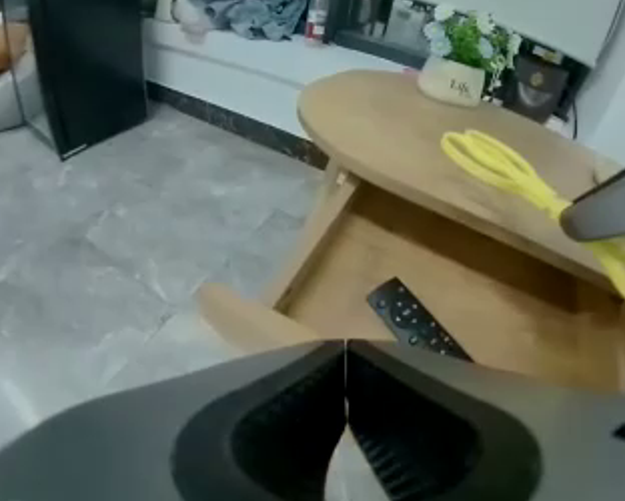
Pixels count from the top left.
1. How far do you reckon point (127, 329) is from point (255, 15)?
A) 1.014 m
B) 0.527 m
A) 1.014 m
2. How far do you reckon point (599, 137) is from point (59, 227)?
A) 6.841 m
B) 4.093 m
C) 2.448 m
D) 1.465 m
D) 1.465 m
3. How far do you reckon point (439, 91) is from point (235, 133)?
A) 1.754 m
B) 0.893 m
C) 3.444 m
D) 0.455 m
B) 0.893 m
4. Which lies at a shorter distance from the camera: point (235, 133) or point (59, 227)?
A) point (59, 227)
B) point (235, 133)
A) point (59, 227)
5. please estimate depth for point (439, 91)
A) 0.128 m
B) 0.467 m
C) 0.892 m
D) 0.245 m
B) 0.467 m
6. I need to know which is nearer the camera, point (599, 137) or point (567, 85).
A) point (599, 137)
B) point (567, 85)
A) point (599, 137)
